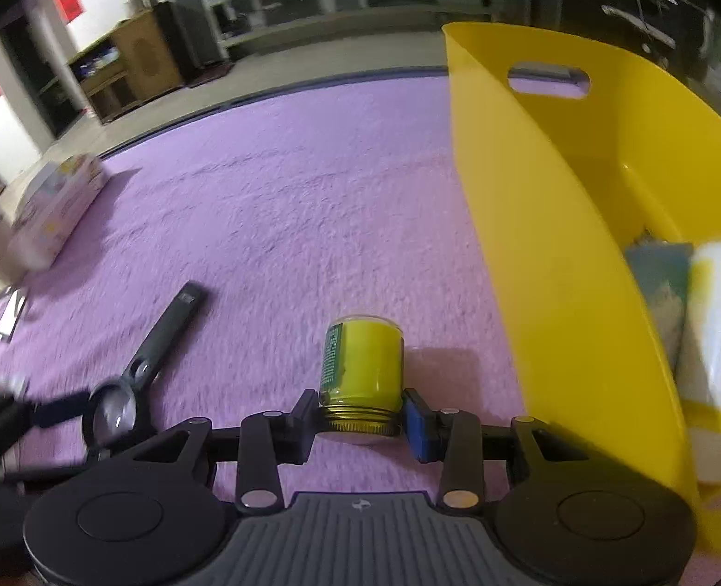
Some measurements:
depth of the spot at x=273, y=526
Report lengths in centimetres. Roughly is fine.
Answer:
5 centimetres
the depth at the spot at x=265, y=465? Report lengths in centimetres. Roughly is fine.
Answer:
7 centimetres
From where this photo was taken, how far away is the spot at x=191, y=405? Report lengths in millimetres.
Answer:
176 millimetres
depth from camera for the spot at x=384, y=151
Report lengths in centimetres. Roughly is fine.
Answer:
28 centimetres
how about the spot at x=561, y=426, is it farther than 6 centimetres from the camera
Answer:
Yes
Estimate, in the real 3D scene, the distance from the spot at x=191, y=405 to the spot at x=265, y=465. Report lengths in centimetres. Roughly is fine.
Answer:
14 centimetres
